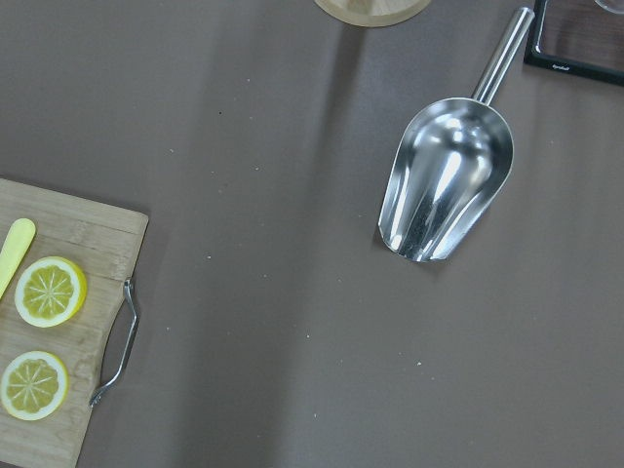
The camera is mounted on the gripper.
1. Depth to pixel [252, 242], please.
Maybe 42.5 centimetres.
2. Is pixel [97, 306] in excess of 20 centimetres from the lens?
yep
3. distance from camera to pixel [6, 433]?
Approximately 39.0 centimetres.
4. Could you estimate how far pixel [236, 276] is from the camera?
It's about 42.1 centimetres away.
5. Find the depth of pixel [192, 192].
Roughly 43.3 centimetres from the viewpoint.
